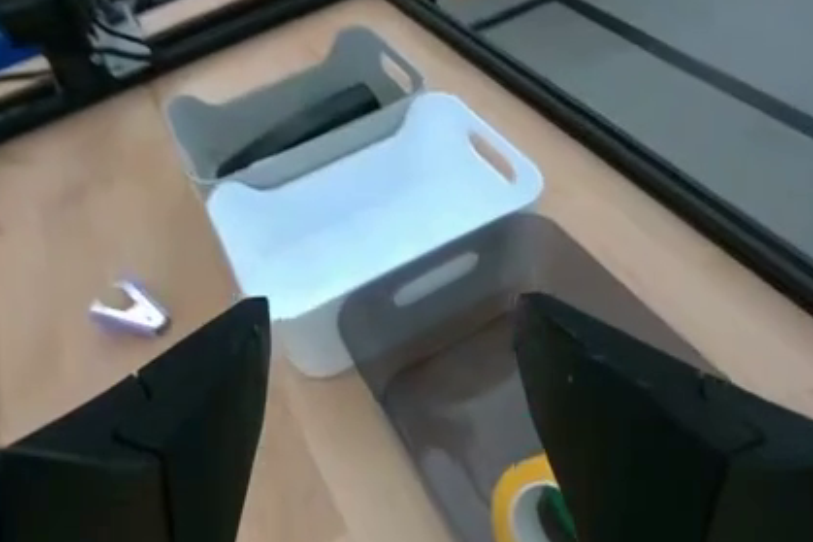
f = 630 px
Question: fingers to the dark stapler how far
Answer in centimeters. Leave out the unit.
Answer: 42.0

